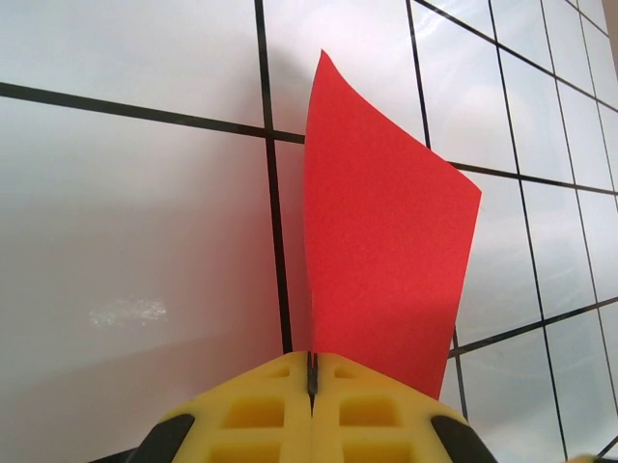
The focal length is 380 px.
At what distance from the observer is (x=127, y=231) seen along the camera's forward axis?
0.112 meters

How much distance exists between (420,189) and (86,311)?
14.1 cm

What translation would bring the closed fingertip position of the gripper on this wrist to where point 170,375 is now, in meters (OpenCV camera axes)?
(-0.042, 0.008, 0.019)

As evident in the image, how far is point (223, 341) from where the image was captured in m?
0.124

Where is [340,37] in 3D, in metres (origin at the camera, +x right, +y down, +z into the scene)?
(0.016, -0.092, 0.178)

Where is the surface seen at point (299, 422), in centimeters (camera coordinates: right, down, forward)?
(-0.1, 3.1, 6.2)

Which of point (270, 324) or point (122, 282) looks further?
point (270, 324)

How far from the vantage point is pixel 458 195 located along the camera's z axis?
0.194 metres

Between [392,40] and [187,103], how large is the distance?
0.127 meters

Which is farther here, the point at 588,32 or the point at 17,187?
the point at 588,32

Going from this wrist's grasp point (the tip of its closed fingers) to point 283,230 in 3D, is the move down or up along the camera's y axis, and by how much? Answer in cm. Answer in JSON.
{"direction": "up", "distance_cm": 3.6}

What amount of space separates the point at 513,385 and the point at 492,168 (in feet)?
0.434

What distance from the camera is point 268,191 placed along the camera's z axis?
5.61 inches

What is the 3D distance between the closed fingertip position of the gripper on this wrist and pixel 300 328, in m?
0.048

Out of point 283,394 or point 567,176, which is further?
point 567,176

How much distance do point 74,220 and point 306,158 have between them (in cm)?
8.3

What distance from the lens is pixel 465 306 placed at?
0.204 meters

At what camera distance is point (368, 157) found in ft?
0.531

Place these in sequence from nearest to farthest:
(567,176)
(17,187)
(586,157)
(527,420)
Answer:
(17,187) < (527,420) < (567,176) < (586,157)

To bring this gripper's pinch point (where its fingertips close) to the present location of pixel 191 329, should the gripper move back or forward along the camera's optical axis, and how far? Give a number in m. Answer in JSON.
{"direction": "forward", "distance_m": 0.025}

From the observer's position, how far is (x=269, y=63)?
0.499ft

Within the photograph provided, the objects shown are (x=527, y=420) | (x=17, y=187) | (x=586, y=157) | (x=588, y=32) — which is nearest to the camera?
(x=17, y=187)

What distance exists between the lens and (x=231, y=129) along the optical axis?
0.451 feet

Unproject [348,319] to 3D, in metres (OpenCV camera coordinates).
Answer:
(0.015, 0.032, 0.142)

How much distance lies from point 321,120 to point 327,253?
2.17 inches

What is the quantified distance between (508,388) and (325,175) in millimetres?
168

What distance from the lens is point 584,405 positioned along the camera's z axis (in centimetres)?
26.9
